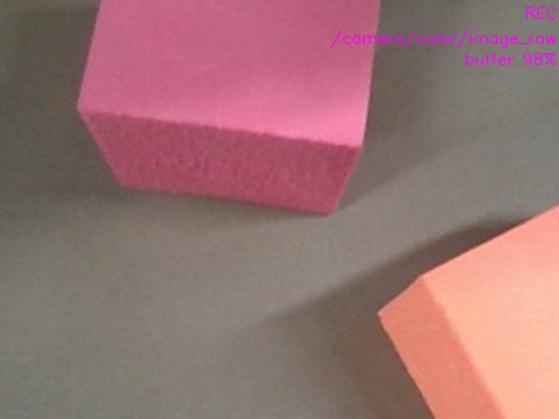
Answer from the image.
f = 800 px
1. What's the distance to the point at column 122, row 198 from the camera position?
approximately 220 mm
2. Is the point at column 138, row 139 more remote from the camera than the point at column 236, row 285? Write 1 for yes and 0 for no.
0
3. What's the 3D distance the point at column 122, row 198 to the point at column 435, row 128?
approximately 91 mm
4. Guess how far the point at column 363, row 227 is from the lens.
approximately 220 mm
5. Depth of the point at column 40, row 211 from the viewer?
approximately 219 mm
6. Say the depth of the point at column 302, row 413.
approximately 207 mm
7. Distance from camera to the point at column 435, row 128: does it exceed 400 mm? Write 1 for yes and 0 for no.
0
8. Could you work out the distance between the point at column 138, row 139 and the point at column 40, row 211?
approximately 54 mm
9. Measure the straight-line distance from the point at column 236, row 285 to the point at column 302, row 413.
approximately 38 mm
